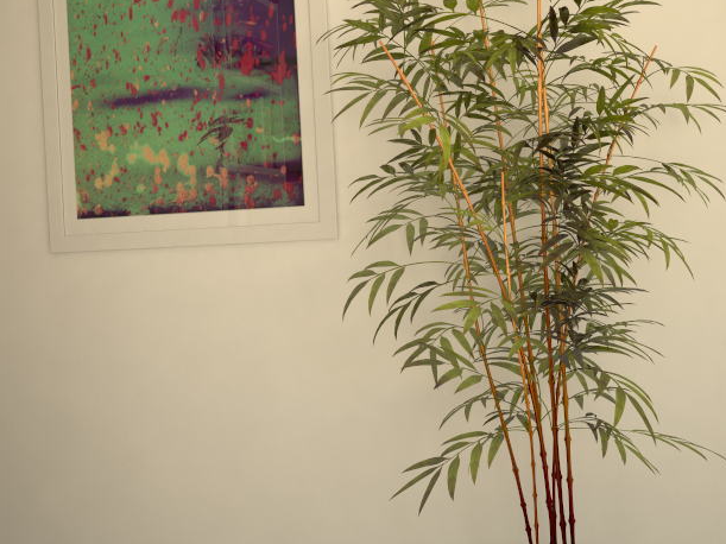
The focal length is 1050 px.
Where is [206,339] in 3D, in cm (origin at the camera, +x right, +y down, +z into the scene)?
(-41, 18, 279)

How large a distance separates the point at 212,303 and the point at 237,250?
0.16 metres

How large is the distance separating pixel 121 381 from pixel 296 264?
593 millimetres

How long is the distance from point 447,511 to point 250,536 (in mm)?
534

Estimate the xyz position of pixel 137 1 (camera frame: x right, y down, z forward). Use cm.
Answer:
(-60, -72, 278)

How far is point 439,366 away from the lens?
2620 mm

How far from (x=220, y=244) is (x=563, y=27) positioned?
3.45 feet

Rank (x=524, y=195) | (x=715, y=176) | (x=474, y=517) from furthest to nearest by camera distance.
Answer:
(x=474, y=517), (x=715, y=176), (x=524, y=195)

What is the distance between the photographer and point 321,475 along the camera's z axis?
2719 mm

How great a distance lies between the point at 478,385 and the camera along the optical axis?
2595 millimetres

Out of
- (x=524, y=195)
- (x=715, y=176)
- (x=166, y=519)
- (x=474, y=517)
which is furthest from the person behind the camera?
(x=166, y=519)

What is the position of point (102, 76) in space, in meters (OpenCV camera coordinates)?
(-0.70, -0.52, 2.82)

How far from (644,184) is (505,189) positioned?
446 millimetres

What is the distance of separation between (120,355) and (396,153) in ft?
3.06

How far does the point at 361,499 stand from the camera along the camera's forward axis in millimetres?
2691

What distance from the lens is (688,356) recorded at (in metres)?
2.46

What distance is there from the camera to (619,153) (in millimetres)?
2475

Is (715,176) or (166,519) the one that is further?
(166,519)

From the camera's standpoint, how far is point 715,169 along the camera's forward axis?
7.93ft

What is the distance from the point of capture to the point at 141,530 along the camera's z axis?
286cm

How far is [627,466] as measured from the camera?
2505 mm

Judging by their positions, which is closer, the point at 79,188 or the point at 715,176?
the point at 715,176

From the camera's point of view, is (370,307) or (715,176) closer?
(370,307)
